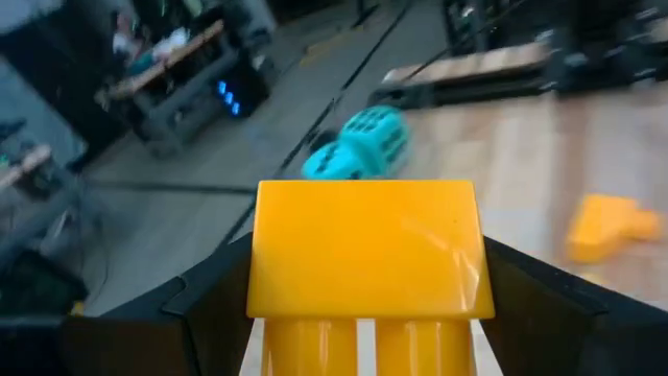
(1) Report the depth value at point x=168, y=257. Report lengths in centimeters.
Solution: Somewhere near 227 cm.
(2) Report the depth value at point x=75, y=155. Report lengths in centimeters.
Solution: Somewhere near 409 cm.
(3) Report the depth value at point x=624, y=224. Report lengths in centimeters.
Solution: Somewhere near 30 cm.
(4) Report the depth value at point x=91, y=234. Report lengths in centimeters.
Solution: Somewhere near 302 cm.
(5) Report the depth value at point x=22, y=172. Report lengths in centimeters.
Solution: Somewhere near 219 cm.
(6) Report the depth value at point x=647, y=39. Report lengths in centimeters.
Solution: Somewhere near 45 cm.
